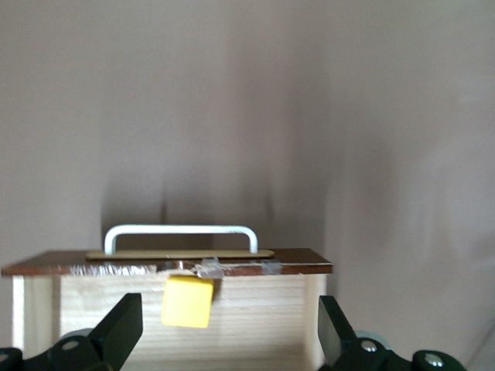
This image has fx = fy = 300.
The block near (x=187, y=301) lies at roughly 32.0 cm from the camera.
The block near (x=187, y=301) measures 5.3 cm across.
